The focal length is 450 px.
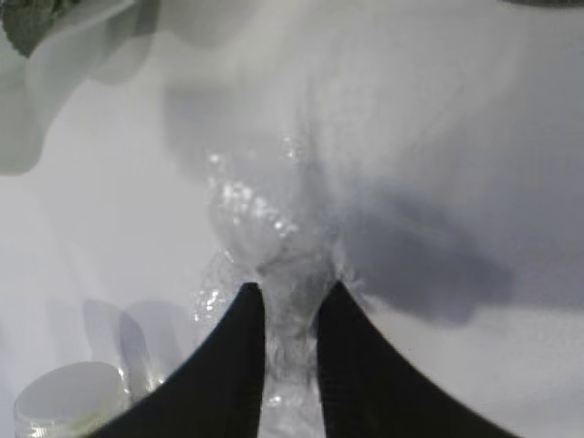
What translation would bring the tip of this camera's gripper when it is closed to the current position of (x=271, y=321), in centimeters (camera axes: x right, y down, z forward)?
(-0.6, 1.1, 1.7)

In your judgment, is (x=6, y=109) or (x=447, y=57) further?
(x=6, y=109)

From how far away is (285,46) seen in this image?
0.131 metres

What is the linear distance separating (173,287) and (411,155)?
0.369ft

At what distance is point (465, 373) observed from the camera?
0.414 feet

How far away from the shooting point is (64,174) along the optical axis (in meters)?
0.204

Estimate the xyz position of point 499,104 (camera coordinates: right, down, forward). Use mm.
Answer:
(48, -23, 106)

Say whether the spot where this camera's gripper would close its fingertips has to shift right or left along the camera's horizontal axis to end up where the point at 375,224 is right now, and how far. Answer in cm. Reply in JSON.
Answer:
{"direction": "right", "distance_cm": 2.5}

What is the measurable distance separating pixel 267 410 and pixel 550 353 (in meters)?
0.089

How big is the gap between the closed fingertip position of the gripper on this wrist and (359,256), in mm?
26

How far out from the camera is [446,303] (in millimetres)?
124

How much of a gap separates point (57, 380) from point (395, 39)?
0.184 meters

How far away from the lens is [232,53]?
0.141 m

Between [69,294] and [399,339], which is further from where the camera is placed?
[69,294]

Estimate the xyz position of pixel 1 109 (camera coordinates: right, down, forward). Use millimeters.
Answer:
(-131, -42, 203)

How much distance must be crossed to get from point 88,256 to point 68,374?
0.051 metres

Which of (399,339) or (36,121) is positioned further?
(36,121)

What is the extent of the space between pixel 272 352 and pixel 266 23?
0.100 meters

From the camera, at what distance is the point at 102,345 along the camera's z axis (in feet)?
0.725

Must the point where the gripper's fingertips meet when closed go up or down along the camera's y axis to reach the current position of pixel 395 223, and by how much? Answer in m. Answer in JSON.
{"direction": "up", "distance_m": 0.019}

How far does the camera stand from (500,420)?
0.124m

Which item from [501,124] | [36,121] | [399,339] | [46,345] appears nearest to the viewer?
[501,124]

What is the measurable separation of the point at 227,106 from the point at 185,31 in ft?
0.093

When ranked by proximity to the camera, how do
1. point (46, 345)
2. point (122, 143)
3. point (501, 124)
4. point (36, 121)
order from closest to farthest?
1. point (501, 124)
2. point (122, 143)
3. point (36, 121)
4. point (46, 345)

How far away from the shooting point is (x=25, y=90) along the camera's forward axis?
0.620 feet

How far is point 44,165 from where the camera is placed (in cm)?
21.0

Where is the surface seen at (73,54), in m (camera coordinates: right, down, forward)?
(-0.079, -0.053, 0.162)
